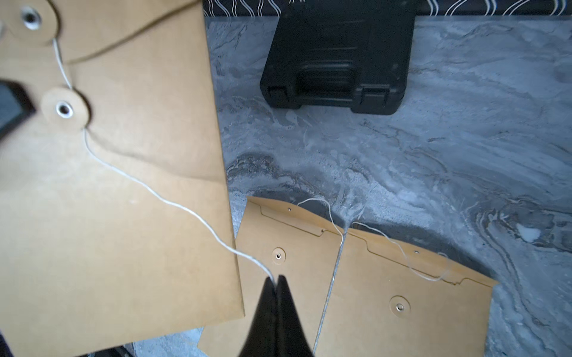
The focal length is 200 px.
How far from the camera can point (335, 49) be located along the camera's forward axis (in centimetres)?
33.0

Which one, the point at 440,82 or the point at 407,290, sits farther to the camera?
the point at 440,82

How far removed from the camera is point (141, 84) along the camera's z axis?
11.8 centimetres

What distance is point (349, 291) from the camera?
11.16 inches

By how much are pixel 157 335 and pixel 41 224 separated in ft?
0.377

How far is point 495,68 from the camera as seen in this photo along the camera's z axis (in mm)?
312

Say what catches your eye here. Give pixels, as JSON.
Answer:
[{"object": "string", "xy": [172, 203]}]

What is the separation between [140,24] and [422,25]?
468mm

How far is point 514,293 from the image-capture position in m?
0.236

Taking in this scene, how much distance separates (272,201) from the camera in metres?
0.342

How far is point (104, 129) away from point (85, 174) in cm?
3.1

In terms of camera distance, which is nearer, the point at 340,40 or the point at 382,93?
the point at 382,93

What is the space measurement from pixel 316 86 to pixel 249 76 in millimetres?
182

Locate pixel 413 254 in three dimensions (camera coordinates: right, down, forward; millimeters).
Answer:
(185, 102, 272)

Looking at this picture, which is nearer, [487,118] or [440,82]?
[487,118]

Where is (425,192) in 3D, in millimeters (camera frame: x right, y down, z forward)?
(217, 24, 291)

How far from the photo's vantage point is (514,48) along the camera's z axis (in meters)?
0.312

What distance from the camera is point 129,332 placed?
160 millimetres
